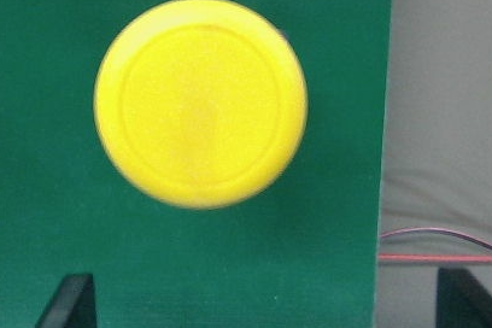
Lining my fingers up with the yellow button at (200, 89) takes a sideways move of 0.7 inches to the left.
